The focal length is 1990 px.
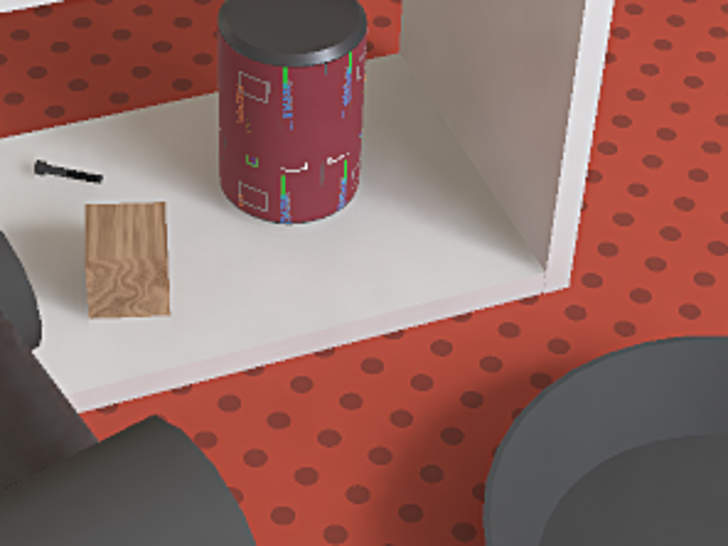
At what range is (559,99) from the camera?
0.954 m

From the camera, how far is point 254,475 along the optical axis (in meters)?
0.930

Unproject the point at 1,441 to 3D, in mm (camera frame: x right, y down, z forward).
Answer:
(-97, 45, 532)

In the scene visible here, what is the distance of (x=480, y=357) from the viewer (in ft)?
3.257

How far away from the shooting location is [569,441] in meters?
0.926

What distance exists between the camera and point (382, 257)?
1.022 meters

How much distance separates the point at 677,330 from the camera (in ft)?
3.322

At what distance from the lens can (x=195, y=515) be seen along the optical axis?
0.469 meters

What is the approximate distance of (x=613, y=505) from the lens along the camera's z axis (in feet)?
3.022

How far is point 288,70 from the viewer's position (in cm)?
96.2
